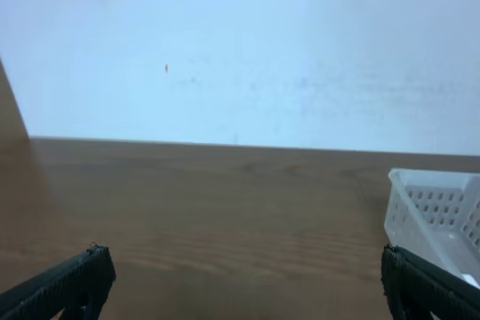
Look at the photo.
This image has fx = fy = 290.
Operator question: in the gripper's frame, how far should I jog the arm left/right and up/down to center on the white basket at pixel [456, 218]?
29.4 centimeters right, 17.4 centimeters down
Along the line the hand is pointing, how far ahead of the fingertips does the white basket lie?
25.0 centimeters
